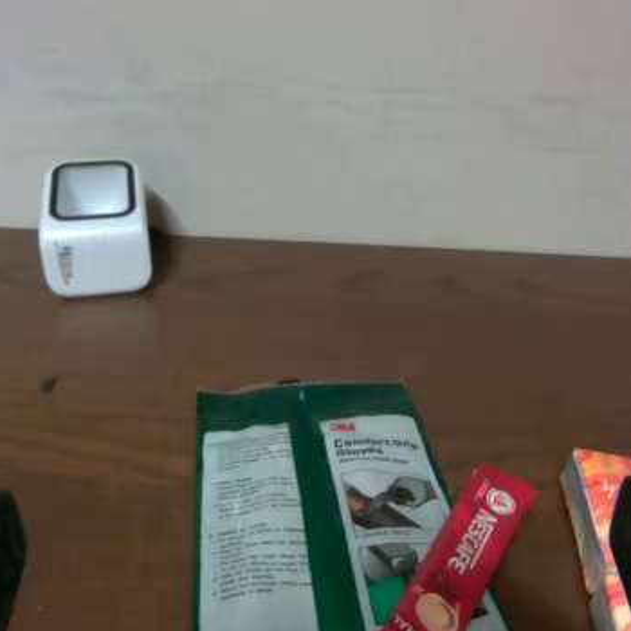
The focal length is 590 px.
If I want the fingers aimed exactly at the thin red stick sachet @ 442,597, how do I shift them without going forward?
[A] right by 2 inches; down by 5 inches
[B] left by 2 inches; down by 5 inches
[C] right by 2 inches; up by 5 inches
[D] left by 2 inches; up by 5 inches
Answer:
A
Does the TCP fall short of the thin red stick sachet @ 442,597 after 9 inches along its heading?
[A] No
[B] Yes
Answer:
A
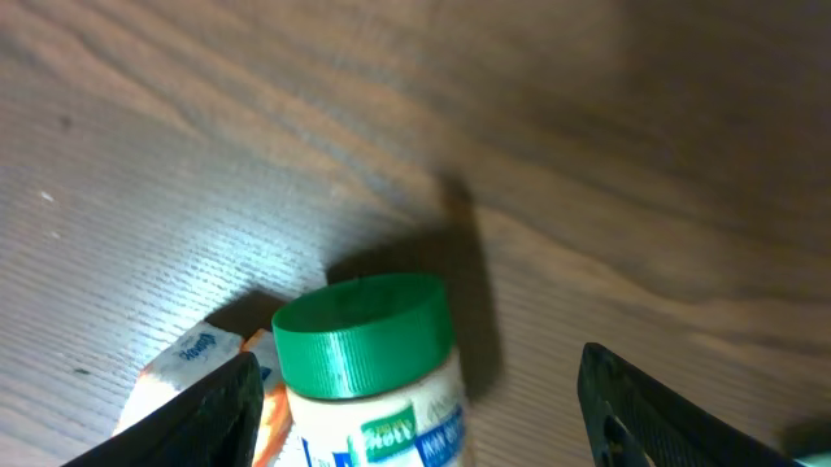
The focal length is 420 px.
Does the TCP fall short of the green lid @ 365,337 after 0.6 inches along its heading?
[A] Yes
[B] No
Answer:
A
